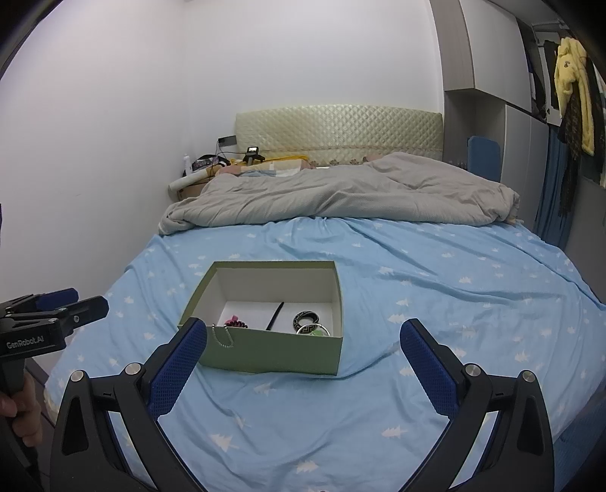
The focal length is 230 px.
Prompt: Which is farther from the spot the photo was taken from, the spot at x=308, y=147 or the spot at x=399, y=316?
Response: the spot at x=308, y=147

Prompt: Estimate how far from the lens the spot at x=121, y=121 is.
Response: ~873mm

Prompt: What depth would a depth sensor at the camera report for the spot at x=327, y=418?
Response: ~261mm

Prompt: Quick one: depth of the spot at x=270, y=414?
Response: ~270mm

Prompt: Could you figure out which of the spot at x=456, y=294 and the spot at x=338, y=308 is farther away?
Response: the spot at x=456, y=294

